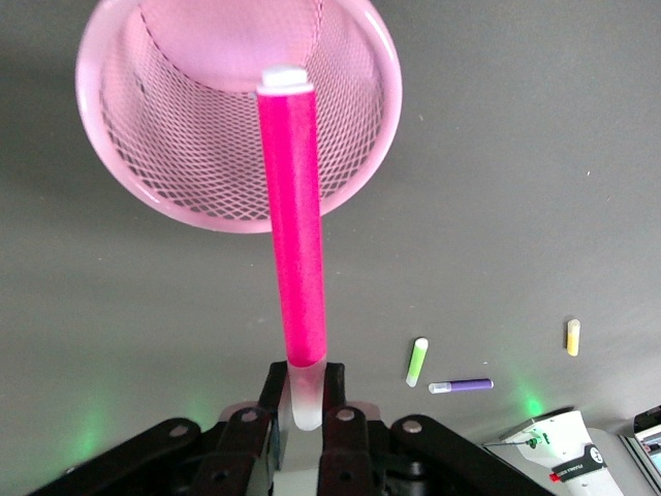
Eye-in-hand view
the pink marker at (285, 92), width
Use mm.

14 millimetres.

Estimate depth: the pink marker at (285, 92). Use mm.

91 millimetres.

